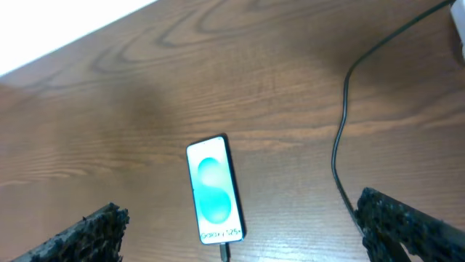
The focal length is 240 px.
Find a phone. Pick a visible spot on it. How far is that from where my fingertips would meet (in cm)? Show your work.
Where the fingertips would meet: pixel (229, 216), depth ≈ 9.5 cm
Phone: pixel (216, 203), depth ≈ 36.2 cm
Forward = object depth - fingertip depth = 36.2 - 9.5 = 26.7 cm
Right of the fingertips ≈ -2.0 cm
Down from the fingertips ≈ 7.8 cm
Straight-line distance = √(forward² + right² + down²) = √(26.7² + (-2.0)² + 7.8²) = 27.9 cm
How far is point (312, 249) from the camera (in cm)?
30.6
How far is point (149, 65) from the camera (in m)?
0.48
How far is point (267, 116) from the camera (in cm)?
36.0
